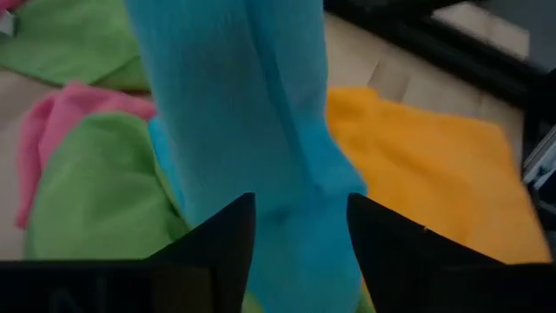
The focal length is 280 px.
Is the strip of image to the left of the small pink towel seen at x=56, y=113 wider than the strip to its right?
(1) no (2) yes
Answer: 1
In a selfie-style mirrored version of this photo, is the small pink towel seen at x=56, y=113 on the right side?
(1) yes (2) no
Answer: 1
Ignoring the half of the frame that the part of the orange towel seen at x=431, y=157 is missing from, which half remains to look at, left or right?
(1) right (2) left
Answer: 1
